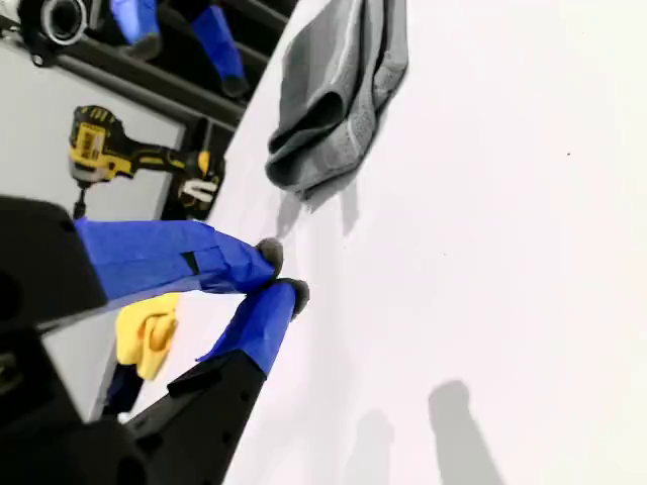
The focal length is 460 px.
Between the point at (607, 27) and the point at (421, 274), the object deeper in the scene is the point at (421, 274).
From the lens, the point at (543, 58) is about 18 cm away.
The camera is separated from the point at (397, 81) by 28 cm.
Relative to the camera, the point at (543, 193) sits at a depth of 16 cm.
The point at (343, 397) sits 22 cm from the camera.
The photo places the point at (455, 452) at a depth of 16 cm.
